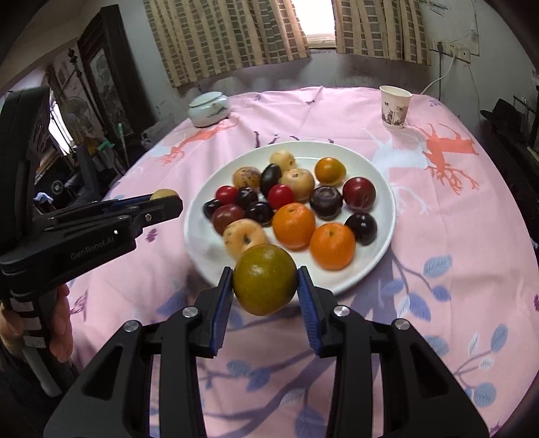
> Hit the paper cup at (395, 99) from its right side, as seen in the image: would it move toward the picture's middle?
yes
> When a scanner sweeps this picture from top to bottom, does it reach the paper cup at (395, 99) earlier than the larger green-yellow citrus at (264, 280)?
yes
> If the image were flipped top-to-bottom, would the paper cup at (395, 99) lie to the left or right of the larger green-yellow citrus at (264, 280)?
right
